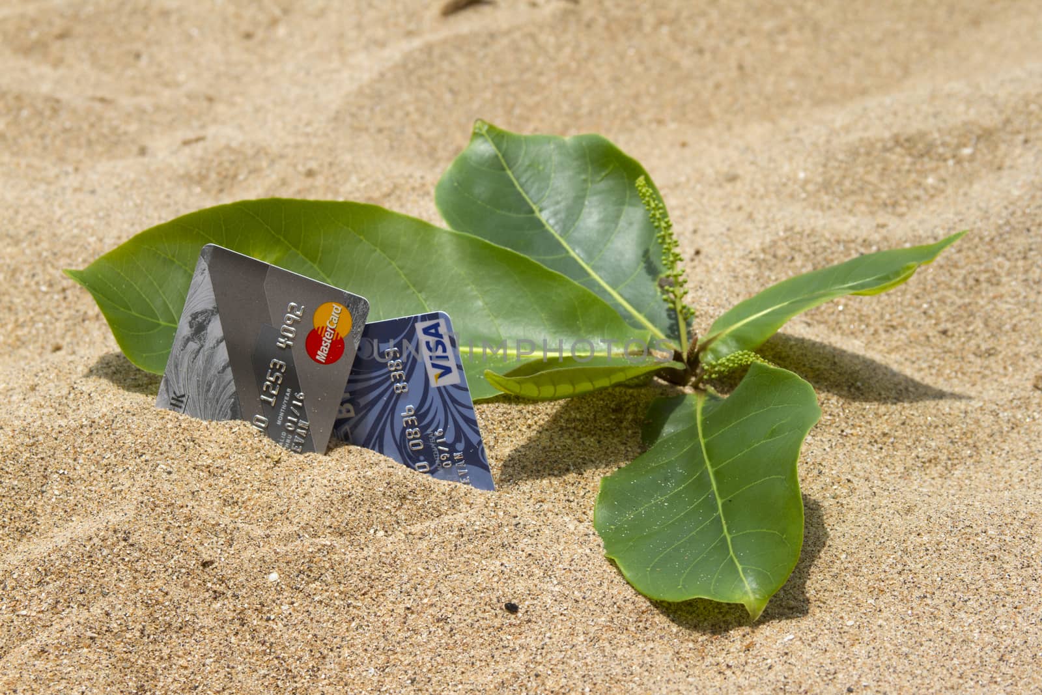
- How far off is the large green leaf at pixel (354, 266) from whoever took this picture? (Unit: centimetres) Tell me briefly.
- It's about 46.3 centimeters away.
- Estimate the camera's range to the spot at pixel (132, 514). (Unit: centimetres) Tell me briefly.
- The spot at pixel (132, 514) sits about 41.6 centimeters away.
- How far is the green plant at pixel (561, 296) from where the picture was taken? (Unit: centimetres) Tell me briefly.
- About 46.0 centimeters.
